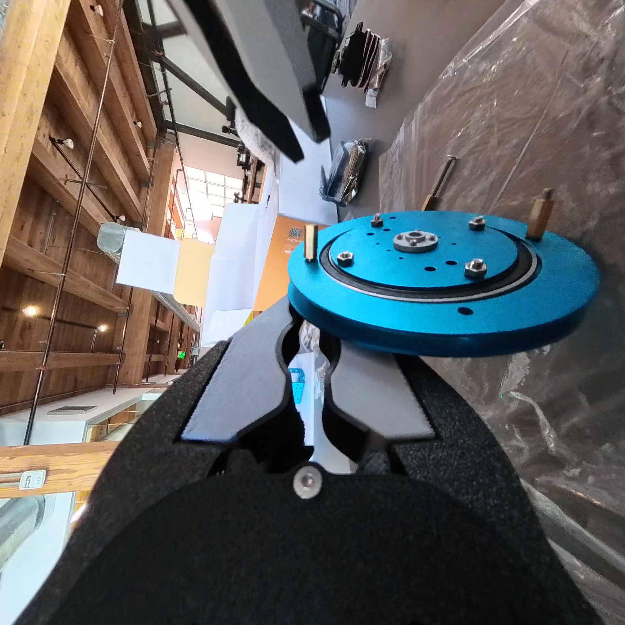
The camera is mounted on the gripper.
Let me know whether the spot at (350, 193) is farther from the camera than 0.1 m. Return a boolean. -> True
